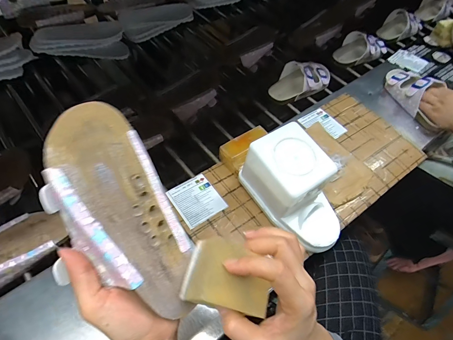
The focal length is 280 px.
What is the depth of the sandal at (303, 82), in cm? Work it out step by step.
Endpoints: (268, 92), (329, 71)
Actual span ≈ 15.9 cm
Span in pixels = sqrt((329 - 268)^2 + (92 - 71)^2) = 65 px
Distance = focal length * actual span / span in pixels = 280 * 15.9 / 65 = 68.5 cm
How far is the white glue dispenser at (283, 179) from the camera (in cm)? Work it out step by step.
Endpoints: (250, 143), (338, 238)
Actual span ≈ 20.5 cm
Span in pixels = sqrt((338 - 250)^2 + (238 - 143)^2) = 129 px
Distance = focal length * actual span / span in pixels = 280 * 20.5 / 129 = 44.5 cm
